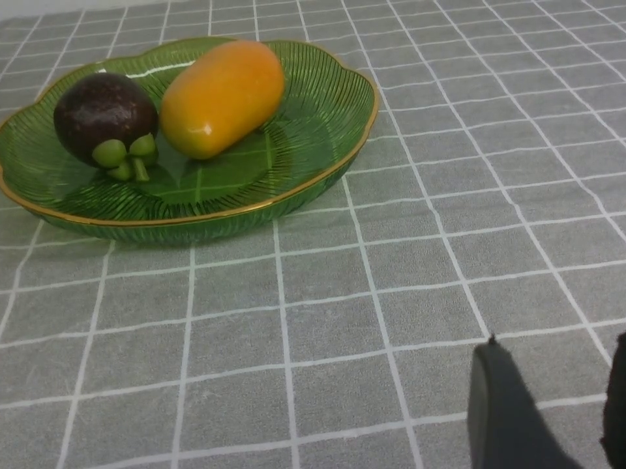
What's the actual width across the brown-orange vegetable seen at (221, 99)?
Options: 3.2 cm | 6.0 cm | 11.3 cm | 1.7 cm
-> 6.0 cm
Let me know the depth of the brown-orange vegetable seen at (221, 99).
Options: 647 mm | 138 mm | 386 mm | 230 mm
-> 386 mm
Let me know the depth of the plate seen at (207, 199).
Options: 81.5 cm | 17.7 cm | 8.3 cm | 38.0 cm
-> 38.0 cm
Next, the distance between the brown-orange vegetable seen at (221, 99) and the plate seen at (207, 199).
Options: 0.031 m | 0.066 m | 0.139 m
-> 0.066 m
